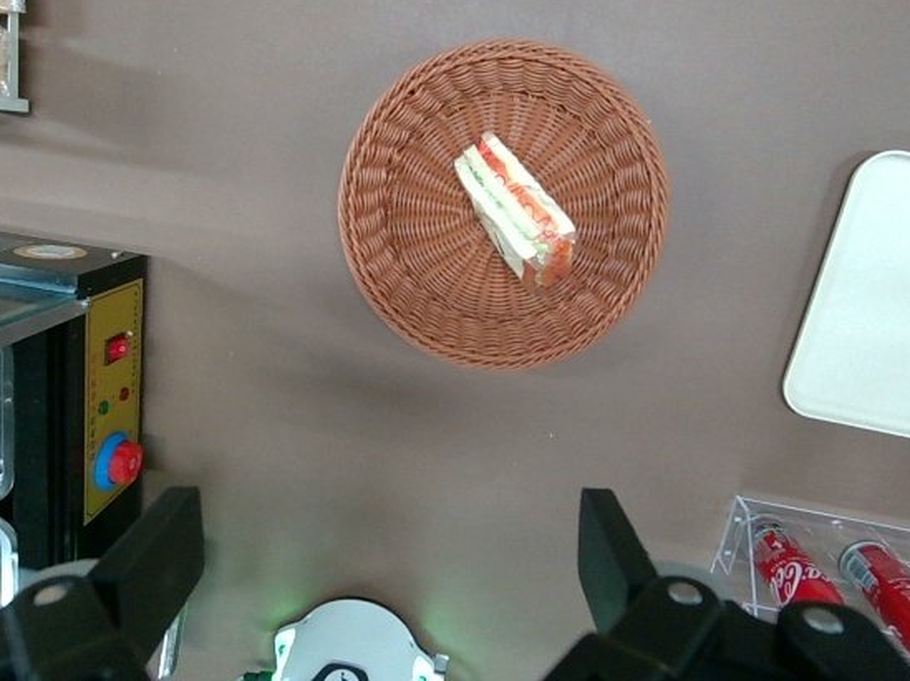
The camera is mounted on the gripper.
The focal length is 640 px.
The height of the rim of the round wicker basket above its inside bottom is 4.3 cm.
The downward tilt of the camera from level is 73°.
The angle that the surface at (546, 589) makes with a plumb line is 90°.
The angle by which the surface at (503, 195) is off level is 50°.
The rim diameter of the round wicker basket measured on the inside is 27.6 cm.
